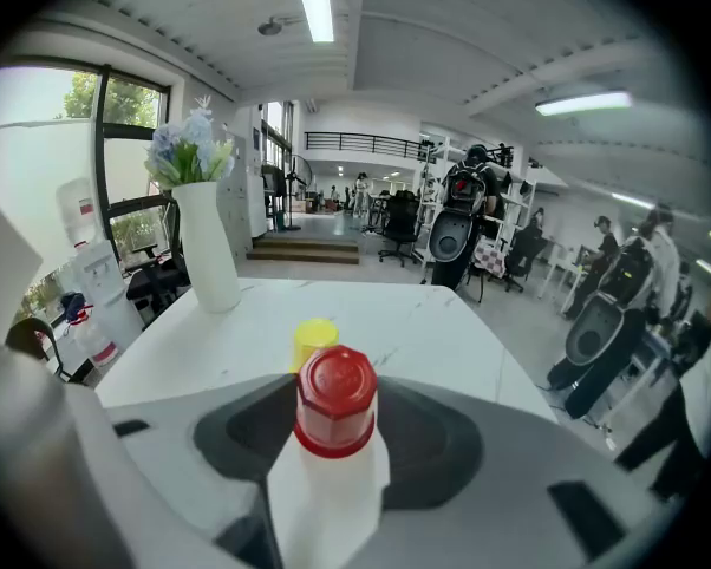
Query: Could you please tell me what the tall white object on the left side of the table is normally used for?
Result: Holding flowers
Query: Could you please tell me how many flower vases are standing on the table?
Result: One
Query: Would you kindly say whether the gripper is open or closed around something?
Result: Closed, around a red-topped object
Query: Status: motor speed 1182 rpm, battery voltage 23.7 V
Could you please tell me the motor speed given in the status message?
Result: 1182 rpm
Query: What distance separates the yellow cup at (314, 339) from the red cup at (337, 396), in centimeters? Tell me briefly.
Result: Somewhere around 9 cm.
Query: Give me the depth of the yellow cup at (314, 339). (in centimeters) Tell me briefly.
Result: Looks like 18 cm.
